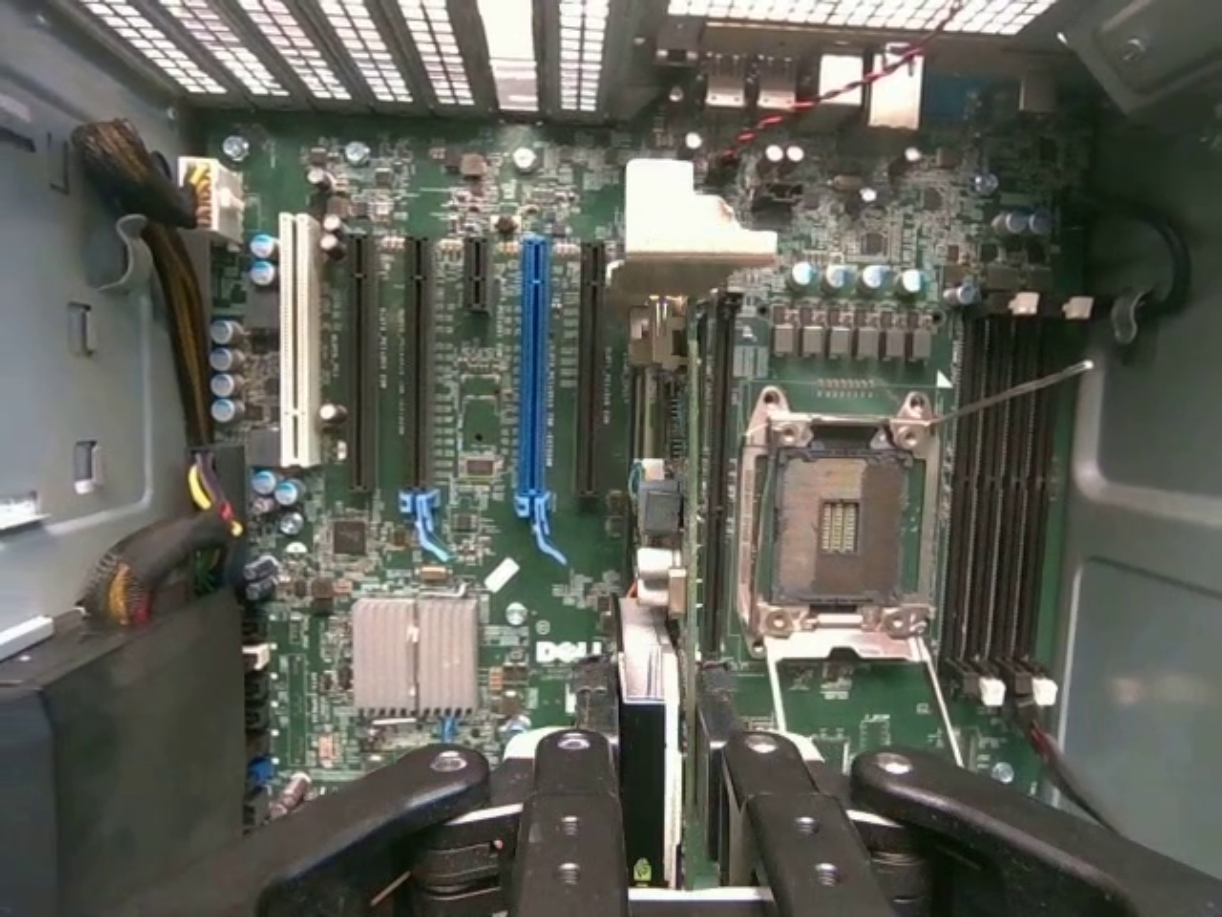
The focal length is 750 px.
Q: Hey, how wide's the empty CPU socket (cm)?
A: 4.9 cm.
Q: What's the small heatsink's width (cm)?
A: 4.4 cm.
Q: How far apart, point to point, are the green motherboard at (480, 480) and the small heatsink at (417, 652) (cm)?
A: 6.7 cm.
Q: What's the straight distance from the empty CPU socket at (841, 514) over to the gpu at (648, 726) (cm)?
A: 17.8 cm.
Q: How far does the gpu lie from the point of view of this shot (cm)?
A: 12.9 cm.
Q: Give me the range from the camera to the green motherboard. In cm, please.
A: 27.6 cm.
